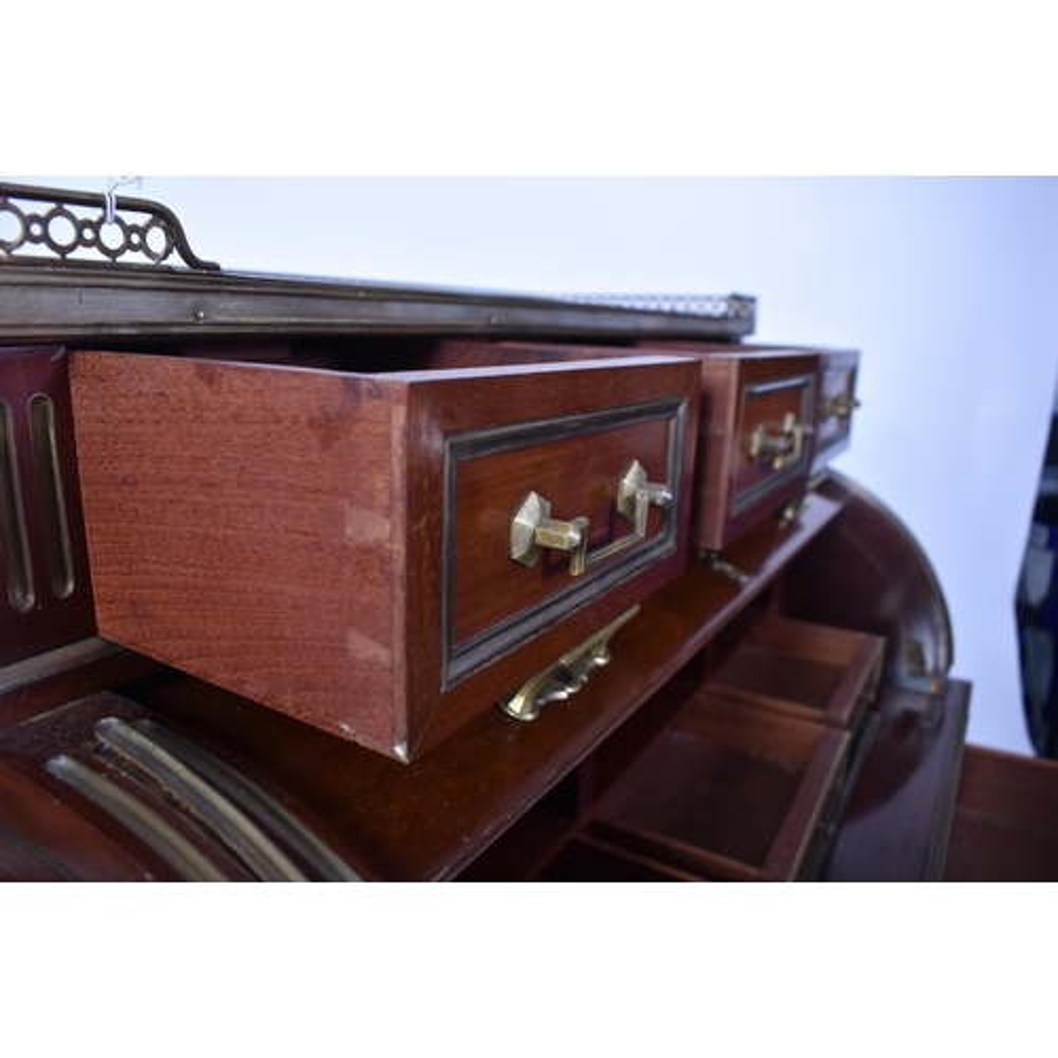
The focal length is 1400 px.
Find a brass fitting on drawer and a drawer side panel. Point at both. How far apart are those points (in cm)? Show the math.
Brass fitting on drawer: at (576, 530), depth ≈ 69.2 cm
Drawer side panel: at (248, 527), depth ≈ 65.3 cm
Difference across the image ≈ 15.4 cm
Depth difference = 69.2 - 65.3 = 3.9 cm
Distance = √(difference across the image² + depth difference²) = √(15.4² + 3.9²) = 15.9 cm
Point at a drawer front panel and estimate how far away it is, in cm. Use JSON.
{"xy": [570, 494], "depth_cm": 73.5}
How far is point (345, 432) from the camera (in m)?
0.60
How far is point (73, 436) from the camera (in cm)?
71.9
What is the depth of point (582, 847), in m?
1.10
